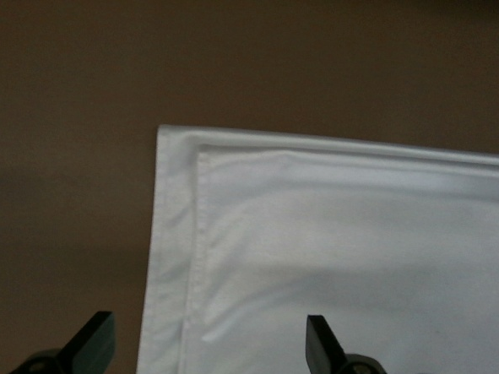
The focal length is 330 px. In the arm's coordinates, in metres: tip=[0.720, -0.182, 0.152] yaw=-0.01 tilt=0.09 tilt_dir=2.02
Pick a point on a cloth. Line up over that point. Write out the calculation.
Cloth: pixel (329, 253)
Spot straight below the gripper: (227, 270)
Offset right in the image ≈ 0.098 m
Offset up in the image ≈ 0.015 m
Image right, in the arm's axes = (cos(yaw), sin(yaw)) = (cos(-0.01), sin(-0.01)) = (1.000, -0.010)
Image up, in the arm's axes = (-sin(yaw), cos(yaw)) = (0.010, 1.000)
Move = offset right × image right + offset up × image up = 0.098 × (1.000, -0.010) + 0.015 × (0.010, 1.000) = (0.098, 0.014) m
Target = tip + move = (0.720, -0.182) + (0.098, 0.014) = (0.818, -0.168) m
Distance to move = √(0.098² + 0.014²) = 0.099 m
Lined up before moving (within 0.02 m)? 0.099 ≥ 0.02, so no
